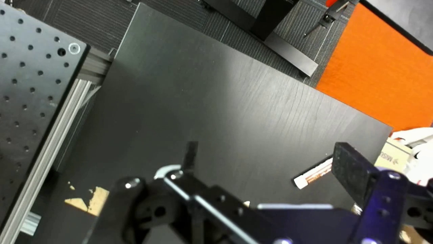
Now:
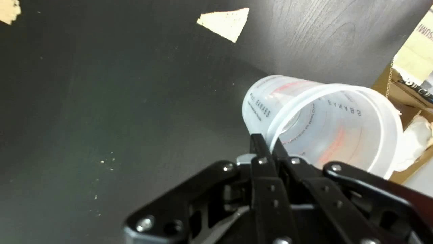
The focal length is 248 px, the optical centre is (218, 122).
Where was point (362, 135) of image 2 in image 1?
out of view
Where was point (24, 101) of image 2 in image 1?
out of view
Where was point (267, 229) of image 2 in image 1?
on the gripper
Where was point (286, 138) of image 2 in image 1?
out of view
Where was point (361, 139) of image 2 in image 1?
out of view
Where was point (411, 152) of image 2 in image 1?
out of view
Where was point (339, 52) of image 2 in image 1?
hidden
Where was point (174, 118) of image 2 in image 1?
out of view
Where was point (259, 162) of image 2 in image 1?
on the gripper
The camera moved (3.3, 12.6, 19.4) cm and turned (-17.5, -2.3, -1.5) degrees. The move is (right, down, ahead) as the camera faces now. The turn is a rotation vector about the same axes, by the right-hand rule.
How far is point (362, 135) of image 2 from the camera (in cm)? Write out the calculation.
Same point in image 1: out of view, so can't triangulate
Depth ≈ 19.1 cm
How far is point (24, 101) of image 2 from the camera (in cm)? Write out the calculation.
Same point in image 1: out of view, so can't triangulate
Depth ≈ 31.3 cm
